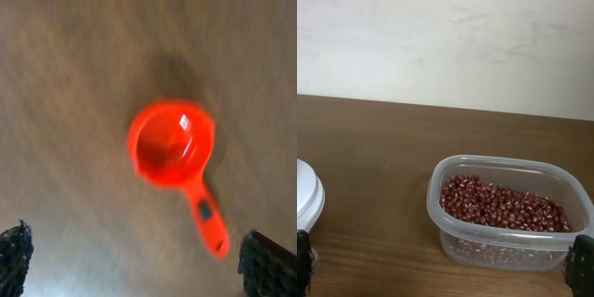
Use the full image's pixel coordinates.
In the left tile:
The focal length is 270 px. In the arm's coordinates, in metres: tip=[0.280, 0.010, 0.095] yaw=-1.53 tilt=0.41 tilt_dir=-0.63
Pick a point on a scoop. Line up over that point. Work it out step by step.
Scoop: at (171, 148)
Spot straight below the gripper: (101, 175)
Offset right in the picture: about 0.053 m
Offset up in the picture: about 0.019 m
Picture right, in the arm's axes = (cos(yaw), sin(yaw)) = (cos(-1.53), sin(-1.53)) = (0.041, -0.999)
Picture up, in the arm's axes = (-sin(yaw), cos(yaw)) = (0.999, 0.041)
Move = offset right * picture right + offset up * picture up = 0.053 * (0.041, -0.999) + 0.019 * (0.999, 0.041) = (0.021, -0.052) m
Target = tip + move = (0.280, 0.010) + (0.021, -0.052) = (0.301, -0.042) m
Distance to move = sqrt(0.021^2 + (-0.052)^2) = 0.056 m
Lined up before the move (within 0.02 m)? 0.056 >= 0.02, so no
